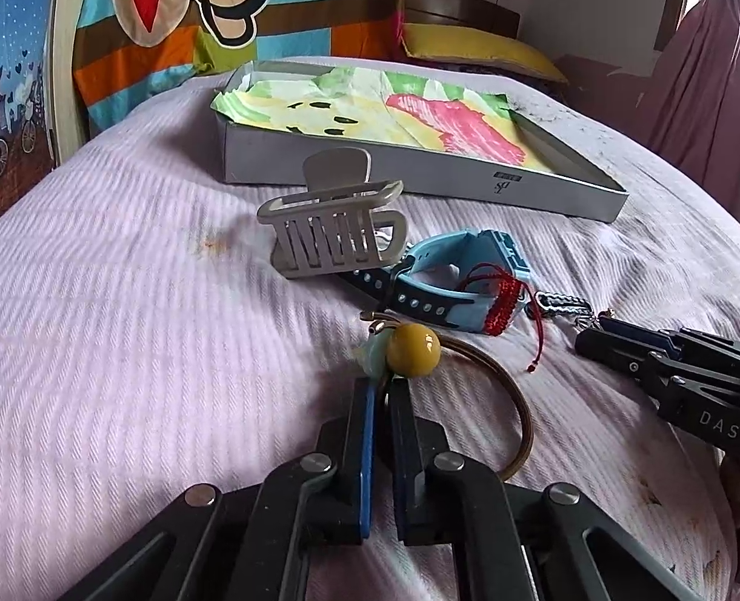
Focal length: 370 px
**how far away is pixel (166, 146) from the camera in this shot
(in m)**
0.190 metres

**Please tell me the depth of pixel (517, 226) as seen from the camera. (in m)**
0.249 metres

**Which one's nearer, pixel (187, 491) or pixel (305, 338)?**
pixel (187, 491)

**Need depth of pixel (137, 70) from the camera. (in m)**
0.874 metres

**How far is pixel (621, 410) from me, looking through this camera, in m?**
0.126 metres

